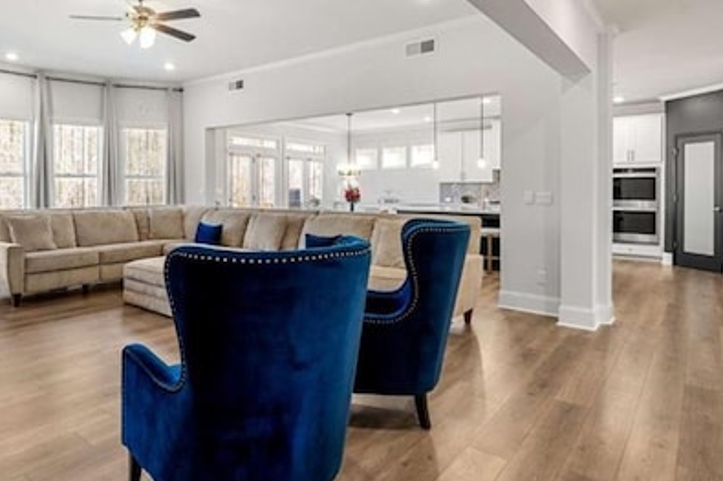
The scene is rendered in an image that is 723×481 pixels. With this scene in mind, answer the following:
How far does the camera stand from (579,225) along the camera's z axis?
4.95 m

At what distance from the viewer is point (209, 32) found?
5488 mm

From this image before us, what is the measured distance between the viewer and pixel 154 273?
471 cm

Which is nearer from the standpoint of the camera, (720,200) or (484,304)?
(484,304)

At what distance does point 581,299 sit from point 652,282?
3178 mm

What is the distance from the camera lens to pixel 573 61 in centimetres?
440

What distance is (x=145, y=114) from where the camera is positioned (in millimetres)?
8030

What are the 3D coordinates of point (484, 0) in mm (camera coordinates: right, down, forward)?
(646, -1315, 2941)

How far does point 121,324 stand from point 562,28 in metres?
4.17

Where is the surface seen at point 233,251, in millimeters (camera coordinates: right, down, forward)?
(-379, 31, 1486)

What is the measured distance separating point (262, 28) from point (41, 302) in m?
3.78

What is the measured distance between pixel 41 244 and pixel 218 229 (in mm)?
2034

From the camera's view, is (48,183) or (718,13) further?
(48,183)

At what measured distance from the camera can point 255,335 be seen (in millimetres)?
1509

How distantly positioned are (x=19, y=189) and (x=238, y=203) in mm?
4204

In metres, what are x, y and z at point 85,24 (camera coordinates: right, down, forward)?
(-2.93, -2.30, 5.02)

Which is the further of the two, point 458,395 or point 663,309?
point 663,309

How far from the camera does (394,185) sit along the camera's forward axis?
1254cm

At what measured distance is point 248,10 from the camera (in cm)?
485

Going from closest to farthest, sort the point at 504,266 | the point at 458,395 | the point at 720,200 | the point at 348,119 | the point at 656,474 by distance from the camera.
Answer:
the point at 656,474 < the point at 458,395 < the point at 504,266 < the point at 720,200 < the point at 348,119

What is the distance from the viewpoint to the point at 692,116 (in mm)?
8788

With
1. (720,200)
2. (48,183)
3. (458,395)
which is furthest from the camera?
(720,200)

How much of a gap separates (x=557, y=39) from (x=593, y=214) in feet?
5.76
